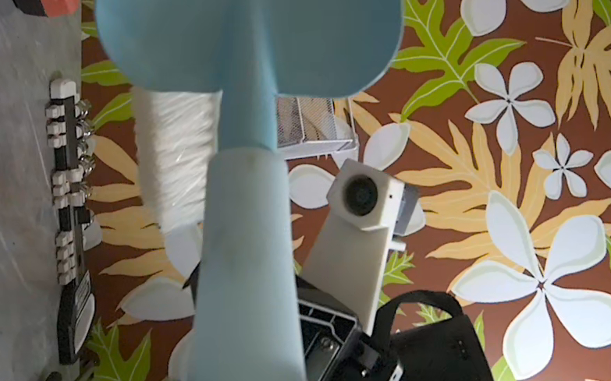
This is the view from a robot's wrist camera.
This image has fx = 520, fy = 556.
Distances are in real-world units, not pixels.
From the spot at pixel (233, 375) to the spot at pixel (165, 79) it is 2.4 inches.
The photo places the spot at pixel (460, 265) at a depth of 34.4 inches.
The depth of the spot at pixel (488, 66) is 35.5 inches.
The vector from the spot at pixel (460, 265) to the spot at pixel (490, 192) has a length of 4.8 inches.
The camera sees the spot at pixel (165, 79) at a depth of 4.4 inches.
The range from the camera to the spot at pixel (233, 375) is 3.3 inches.
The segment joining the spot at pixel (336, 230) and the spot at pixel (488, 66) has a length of 27.4 inches.
